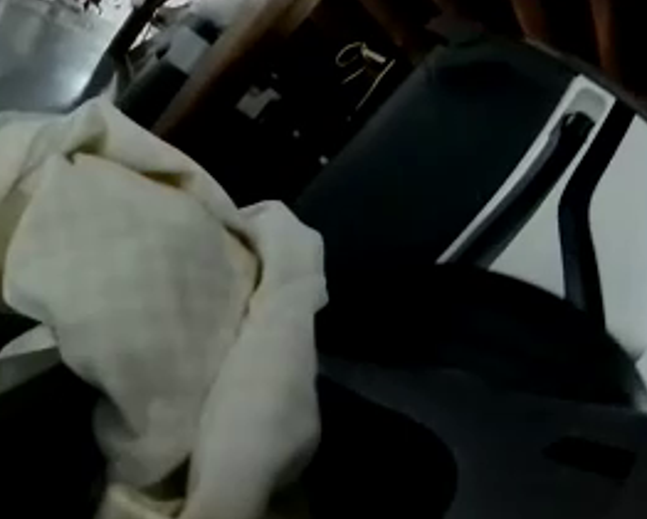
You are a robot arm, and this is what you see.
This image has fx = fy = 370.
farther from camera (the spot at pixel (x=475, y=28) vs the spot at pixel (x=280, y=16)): The spot at pixel (x=280, y=16)
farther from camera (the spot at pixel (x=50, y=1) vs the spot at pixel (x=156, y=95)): The spot at pixel (x=50, y=1)
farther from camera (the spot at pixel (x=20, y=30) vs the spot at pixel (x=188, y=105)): The spot at pixel (x=20, y=30)
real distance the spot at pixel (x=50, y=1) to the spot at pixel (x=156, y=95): 104.4 inches
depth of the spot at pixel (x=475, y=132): 25.8 inches
